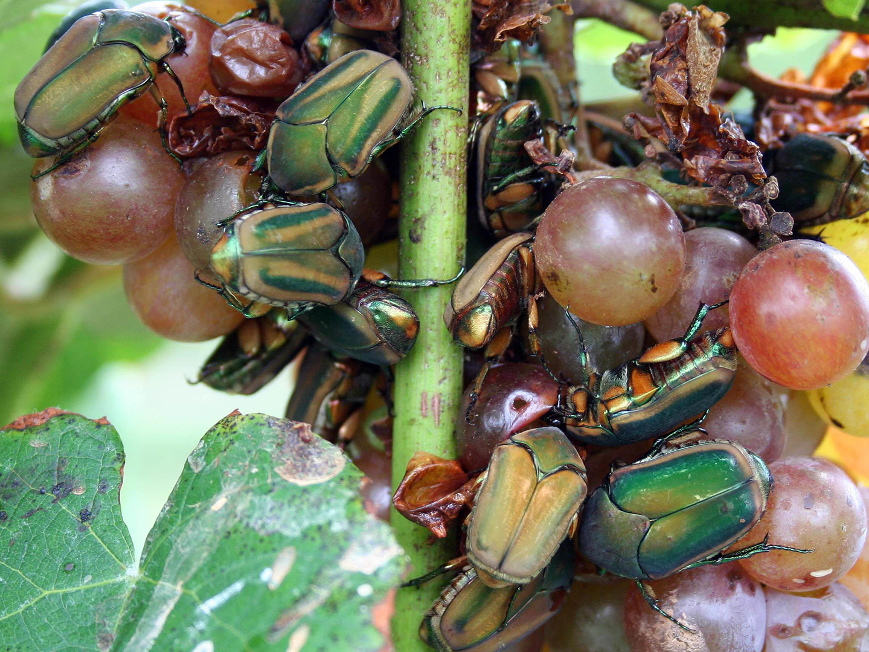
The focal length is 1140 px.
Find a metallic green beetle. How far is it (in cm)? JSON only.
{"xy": [675, 510], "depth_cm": 12.7}
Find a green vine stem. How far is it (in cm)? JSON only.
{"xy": [802, 0], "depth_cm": 15.3}
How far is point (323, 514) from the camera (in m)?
0.115
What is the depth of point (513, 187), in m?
0.138
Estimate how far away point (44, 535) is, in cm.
13.0
